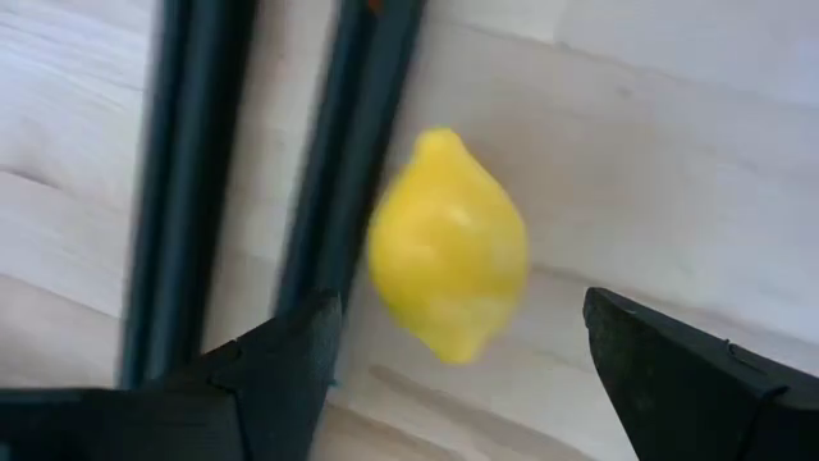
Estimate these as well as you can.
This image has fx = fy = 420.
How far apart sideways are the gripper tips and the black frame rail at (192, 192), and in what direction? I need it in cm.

8 centimeters to the left

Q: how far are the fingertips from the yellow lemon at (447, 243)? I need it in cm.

2 centimeters

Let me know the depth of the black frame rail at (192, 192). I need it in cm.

14 centimeters

